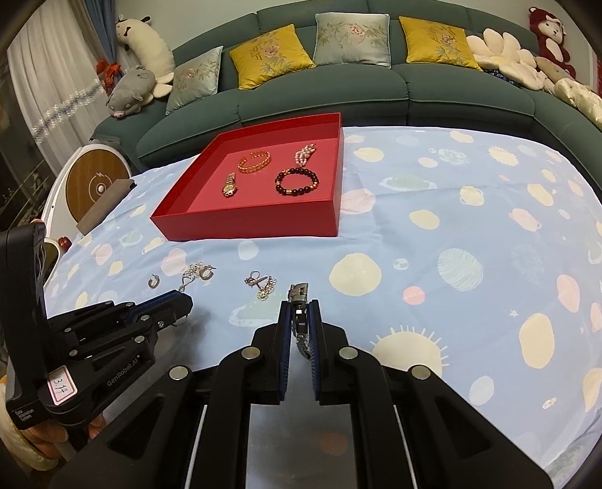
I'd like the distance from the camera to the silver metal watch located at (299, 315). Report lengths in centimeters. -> 11.5 cm.
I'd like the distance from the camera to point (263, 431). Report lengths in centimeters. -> 13.2 cm.
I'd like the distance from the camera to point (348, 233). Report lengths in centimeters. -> 23.8 cm.
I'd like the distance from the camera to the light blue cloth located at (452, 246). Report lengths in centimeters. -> 19.6 cm.
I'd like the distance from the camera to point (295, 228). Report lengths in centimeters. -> 23.6 cm.
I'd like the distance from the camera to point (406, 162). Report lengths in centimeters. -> 29.6 cm.
